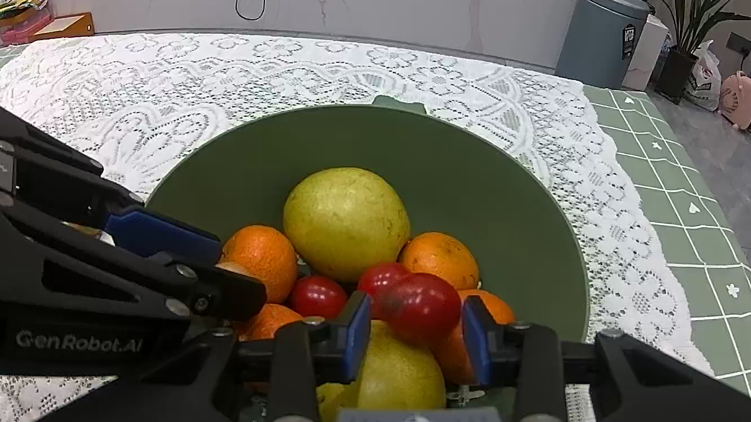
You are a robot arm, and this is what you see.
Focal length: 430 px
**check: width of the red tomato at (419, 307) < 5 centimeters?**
yes

